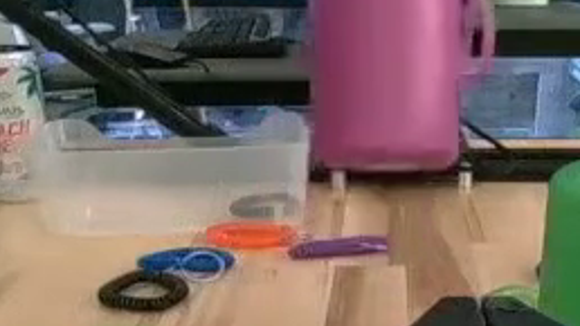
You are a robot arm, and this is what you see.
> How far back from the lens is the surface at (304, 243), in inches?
21.4 in.
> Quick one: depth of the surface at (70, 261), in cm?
53.7 cm.
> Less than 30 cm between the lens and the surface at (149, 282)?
Nope.
